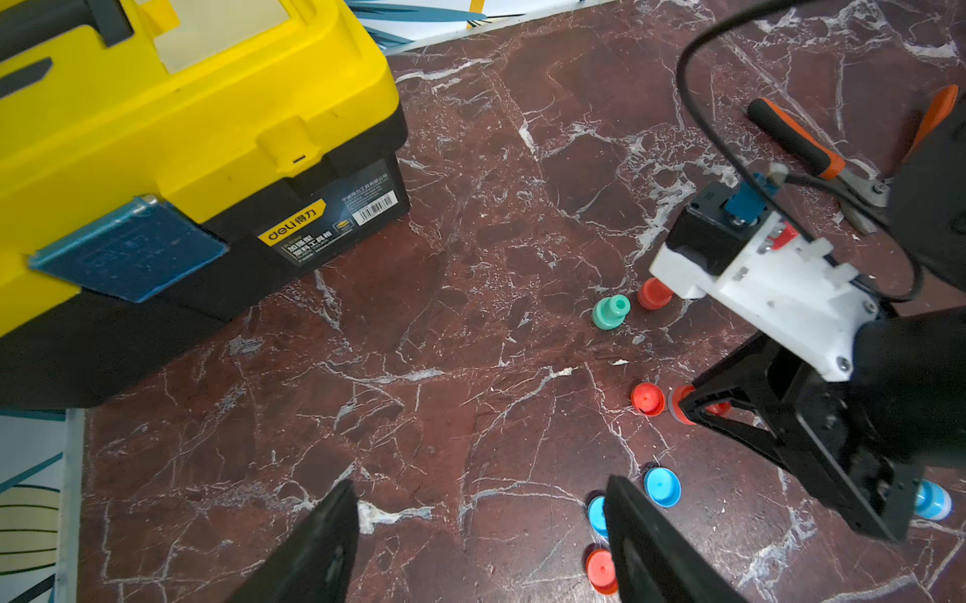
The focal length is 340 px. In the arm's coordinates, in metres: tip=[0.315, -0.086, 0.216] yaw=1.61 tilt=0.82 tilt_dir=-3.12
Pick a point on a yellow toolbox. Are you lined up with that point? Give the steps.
Yellow toolbox: pixel (203, 126)
Going straight down, the gripper lands at: (477, 450)
Error right in the image ~ -0.146 m
Error up in the image ~ 0.156 m
Image right, in the arm's axes = (cos(yaw), sin(yaw)) = (cos(1.61), sin(1.61)) = (-0.039, 0.999)
Image up, in the arm's axes = (-sin(yaw), cos(yaw)) = (-0.999, -0.039)
Move = error right * image right + error up * image up = -0.146 * (-0.039, 0.999) + 0.156 * (-0.999, -0.039) = (-0.150, -0.152) m
Goal = tip + move = (0.315, -0.086) + (-0.150, -0.152) = (0.165, -0.238) m
Length of the move = sqrt((-0.150)**2 + (-0.152)**2) = 0.214 m
Lined up (within 0.02 m)? 0.214 >= 0.02, so no
